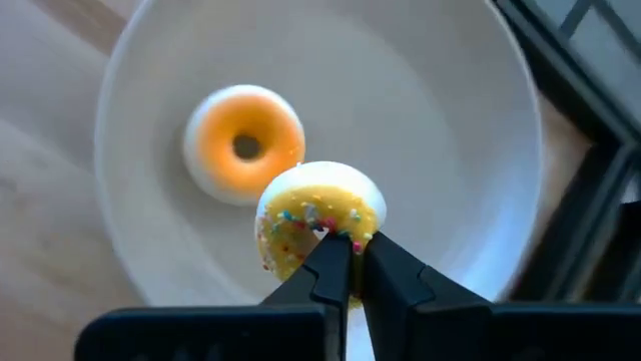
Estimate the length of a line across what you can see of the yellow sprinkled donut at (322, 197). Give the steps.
Physical size ≈ 3.6 cm
Opposite edges: (257, 215), (376, 229)
Size in the image = √((376 - 257)² + (229 - 215)²) = 120 px
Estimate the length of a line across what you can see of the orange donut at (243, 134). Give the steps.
Physical size ≈ 5.0 cm
Opposite edges: (196, 182), (285, 101)
Size in the image = √((285 - 196)² + (182 - 101)²) = 120 px
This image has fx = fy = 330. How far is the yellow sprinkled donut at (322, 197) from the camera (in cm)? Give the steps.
Depth = focal length · physical size / size in the image = 330 · 3.6 / 120 = 9.9 cm
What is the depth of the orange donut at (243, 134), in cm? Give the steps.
Depth = focal length · physical size / size in the image = 330 · 5.0 / 120 = 13.8 cm
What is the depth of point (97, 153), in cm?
11.4
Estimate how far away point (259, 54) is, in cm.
15.1
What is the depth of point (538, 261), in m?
0.196
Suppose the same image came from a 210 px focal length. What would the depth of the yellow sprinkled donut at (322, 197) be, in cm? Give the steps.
Depth = focal length · physical size / size in the image = 210 · 3.6 / 120 = 6.3 cm
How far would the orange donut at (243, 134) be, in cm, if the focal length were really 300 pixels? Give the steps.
Depth = focal length · physical size / size in the image = 300 · 5.0 / 120 = 12.5 cm
